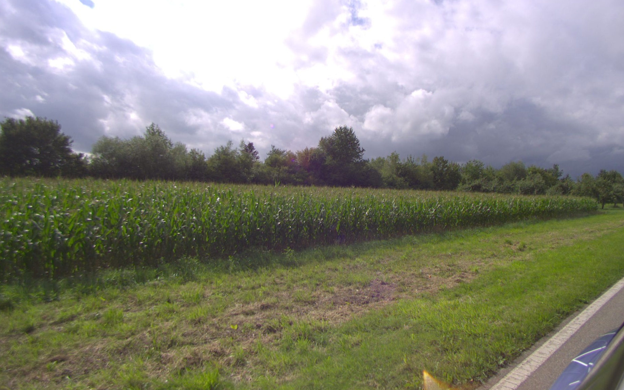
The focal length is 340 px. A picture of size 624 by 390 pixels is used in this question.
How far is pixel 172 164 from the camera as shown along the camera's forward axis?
5529 cm

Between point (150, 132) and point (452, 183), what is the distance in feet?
211

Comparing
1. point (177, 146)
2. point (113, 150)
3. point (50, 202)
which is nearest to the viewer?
point (50, 202)

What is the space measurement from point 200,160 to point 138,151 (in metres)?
9.29

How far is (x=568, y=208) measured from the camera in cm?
2784

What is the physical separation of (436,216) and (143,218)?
1342 cm

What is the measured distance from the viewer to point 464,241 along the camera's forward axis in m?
12.1

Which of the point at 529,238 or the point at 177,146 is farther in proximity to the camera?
the point at 177,146

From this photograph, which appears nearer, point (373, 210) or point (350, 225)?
point (350, 225)

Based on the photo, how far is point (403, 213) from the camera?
13721mm

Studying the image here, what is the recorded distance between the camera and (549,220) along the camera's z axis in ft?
72.3

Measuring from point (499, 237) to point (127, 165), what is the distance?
5332 cm

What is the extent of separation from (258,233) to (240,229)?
0.49m

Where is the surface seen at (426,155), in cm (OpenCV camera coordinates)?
(2580, -860, 7602)

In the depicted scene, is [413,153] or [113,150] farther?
[413,153]

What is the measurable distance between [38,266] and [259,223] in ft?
17.2

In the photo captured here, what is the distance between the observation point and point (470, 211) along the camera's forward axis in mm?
16877

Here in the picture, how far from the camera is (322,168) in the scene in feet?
212

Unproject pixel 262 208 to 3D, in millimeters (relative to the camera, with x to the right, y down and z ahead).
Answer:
(-1558, 409, 10617)

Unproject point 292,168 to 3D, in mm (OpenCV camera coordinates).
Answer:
(-3700, -4844, 63050)

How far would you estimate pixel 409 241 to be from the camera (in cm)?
1142

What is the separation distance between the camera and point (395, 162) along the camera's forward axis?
7599 centimetres

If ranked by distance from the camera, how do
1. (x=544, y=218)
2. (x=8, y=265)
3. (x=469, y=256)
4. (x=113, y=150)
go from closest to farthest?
(x=8, y=265) → (x=469, y=256) → (x=544, y=218) → (x=113, y=150)
